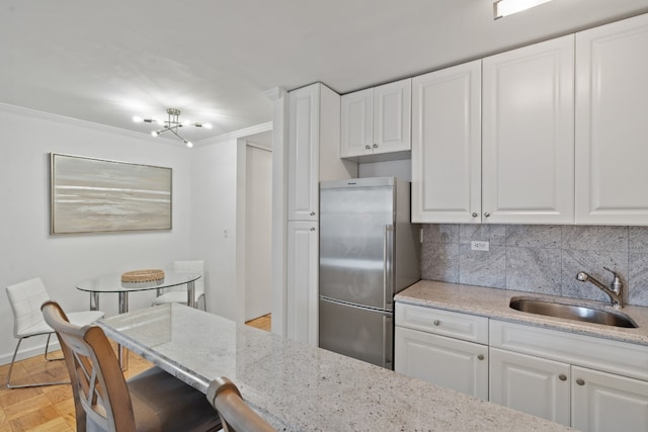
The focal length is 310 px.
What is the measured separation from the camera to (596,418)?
1.42m

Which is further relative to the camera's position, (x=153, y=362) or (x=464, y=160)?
(x=464, y=160)

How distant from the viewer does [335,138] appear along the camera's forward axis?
8.15 ft

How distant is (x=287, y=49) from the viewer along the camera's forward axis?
1.89 m

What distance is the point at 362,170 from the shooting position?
2814 millimetres

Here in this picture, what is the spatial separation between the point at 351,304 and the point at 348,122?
55.4 inches

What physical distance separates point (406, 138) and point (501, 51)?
753 mm

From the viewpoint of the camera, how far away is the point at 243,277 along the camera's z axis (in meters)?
3.83

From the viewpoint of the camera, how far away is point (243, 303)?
383 centimetres

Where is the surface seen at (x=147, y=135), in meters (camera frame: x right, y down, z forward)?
(-2.21, -1.01, 3.85)

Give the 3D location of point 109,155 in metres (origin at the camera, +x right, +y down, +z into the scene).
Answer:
(-2.47, -0.70, 3.56)

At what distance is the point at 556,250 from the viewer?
2006mm

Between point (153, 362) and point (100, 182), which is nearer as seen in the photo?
point (153, 362)

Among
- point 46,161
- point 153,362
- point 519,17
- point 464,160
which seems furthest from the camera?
point 46,161

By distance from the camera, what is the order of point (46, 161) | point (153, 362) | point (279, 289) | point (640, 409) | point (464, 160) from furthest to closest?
point (46, 161), point (279, 289), point (464, 160), point (640, 409), point (153, 362)

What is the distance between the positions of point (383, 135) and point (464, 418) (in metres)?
1.94

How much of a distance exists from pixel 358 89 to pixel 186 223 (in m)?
3.06

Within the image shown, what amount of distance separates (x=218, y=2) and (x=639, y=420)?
2.67 meters

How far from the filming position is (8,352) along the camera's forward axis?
288 centimetres

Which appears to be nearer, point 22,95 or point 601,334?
point 601,334

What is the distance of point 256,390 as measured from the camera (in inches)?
32.2

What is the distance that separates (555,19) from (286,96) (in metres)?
1.75

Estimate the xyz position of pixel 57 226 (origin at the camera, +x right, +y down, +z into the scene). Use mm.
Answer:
(-2717, 103, 3139)
